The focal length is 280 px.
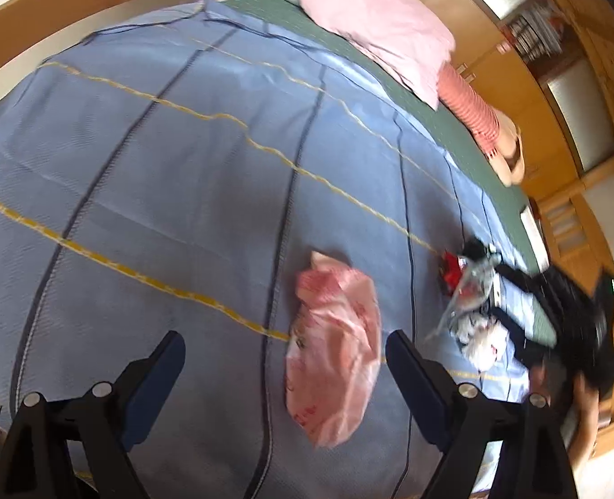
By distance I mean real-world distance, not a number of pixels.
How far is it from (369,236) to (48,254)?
28.2 cm

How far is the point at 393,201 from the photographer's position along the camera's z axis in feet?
1.10

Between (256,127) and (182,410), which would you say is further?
(256,127)

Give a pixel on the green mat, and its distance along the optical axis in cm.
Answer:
[452,127], 75.8 cm

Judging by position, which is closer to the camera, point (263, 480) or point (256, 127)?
point (263, 480)

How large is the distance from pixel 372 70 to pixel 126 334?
69.9 cm

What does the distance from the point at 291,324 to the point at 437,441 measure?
0.14 m

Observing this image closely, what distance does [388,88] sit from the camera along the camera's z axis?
553mm

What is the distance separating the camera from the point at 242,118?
0.25 metres

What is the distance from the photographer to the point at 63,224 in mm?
129

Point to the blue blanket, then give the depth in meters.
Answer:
(159, 185), 0.179 meters

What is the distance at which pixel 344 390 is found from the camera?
0.15m

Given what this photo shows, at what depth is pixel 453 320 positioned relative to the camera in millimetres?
305

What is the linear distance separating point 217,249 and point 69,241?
4.17 inches

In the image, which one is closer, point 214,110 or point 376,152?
point 214,110

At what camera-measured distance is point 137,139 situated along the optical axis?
18.1cm

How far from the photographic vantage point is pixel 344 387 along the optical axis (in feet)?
0.50

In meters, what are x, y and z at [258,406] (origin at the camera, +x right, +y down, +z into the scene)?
(-0.030, 0.104, 0.160)

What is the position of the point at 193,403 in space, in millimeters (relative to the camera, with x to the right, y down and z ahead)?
(-67, 94, 139)
